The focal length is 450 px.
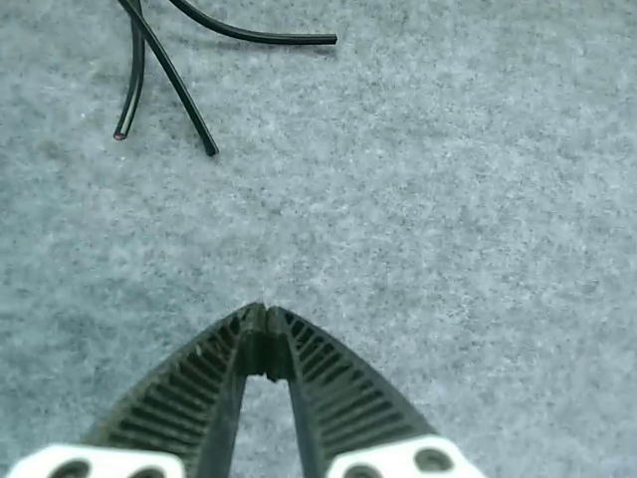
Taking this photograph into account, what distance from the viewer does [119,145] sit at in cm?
17.5

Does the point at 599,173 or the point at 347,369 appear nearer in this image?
the point at 347,369

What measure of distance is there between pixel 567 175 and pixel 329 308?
12.4cm

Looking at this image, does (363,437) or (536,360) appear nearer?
(363,437)

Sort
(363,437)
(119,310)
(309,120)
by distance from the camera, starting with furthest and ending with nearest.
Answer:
1. (309,120)
2. (119,310)
3. (363,437)

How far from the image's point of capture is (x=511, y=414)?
0.164m

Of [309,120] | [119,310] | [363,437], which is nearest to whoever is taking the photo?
[363,437]

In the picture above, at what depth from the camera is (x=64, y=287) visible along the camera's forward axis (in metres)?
0.156

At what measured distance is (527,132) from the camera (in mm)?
205

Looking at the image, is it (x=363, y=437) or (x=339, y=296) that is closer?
(x=363, y=437)

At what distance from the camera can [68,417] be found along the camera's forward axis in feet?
0.472

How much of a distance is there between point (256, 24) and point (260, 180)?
0.078 metres

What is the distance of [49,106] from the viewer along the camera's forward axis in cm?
17.7

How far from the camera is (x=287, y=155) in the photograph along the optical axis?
184mm

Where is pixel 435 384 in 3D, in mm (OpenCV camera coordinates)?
(45, 54, 163)

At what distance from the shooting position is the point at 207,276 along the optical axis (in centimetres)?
16.4

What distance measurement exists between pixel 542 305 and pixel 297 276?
0.098 meters

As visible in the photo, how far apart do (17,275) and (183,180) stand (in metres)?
0.065

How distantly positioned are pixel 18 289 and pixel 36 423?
4.4 centimetres

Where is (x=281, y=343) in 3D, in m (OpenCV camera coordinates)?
(-0.008, 0.027, 0.111)

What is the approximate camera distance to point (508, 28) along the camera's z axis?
0.738 feet

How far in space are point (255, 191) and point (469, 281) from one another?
91mm

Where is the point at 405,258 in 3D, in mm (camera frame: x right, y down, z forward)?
(37, 9, 177)
